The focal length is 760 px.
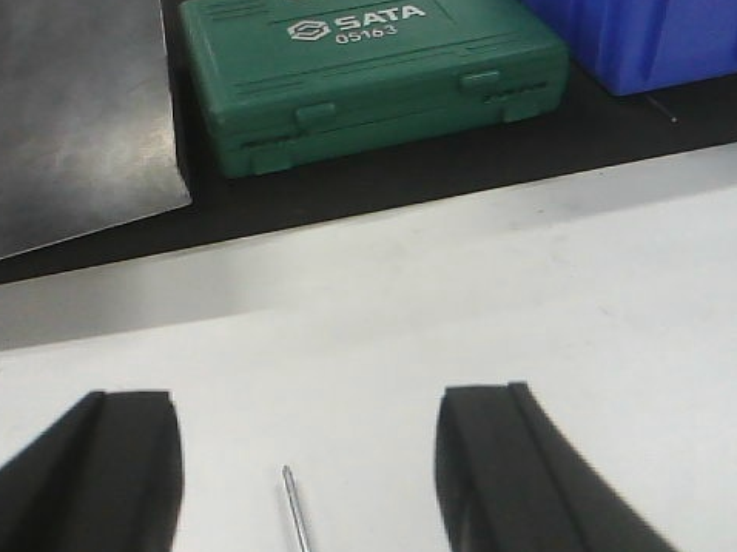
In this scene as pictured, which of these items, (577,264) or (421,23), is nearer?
(577,264)

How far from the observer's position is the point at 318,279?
0.655m

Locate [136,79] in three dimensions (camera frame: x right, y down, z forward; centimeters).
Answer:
(-24.1, -20.5, 77.1)

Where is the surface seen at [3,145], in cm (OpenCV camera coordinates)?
(-35.3, -12.6, 71.3)

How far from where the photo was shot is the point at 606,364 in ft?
1.901

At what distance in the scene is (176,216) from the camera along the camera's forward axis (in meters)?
0.685

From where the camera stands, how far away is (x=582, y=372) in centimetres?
57.4

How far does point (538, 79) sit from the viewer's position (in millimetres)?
725

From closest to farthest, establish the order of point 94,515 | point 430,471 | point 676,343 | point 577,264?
point 94,515 → point 430,471 → point 676,343 → point 577,264

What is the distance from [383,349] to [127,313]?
219 mm

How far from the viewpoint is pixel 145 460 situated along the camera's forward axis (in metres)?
0.098

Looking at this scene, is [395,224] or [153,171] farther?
[395,224]

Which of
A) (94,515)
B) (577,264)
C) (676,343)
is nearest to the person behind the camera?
(94,515)

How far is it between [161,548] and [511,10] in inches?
29.48

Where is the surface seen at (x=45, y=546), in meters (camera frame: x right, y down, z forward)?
(-0.036, 0.030, 0.084)

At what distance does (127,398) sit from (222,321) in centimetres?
51.6

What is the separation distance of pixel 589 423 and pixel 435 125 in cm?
31.6

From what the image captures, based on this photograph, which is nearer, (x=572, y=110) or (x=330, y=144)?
(x=330, y=144)

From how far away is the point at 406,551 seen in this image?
1.559 ft

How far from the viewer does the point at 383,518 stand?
19.35 inches

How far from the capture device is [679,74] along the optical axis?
772 mm

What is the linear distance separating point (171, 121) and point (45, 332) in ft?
0.669

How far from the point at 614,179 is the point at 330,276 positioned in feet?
0.966
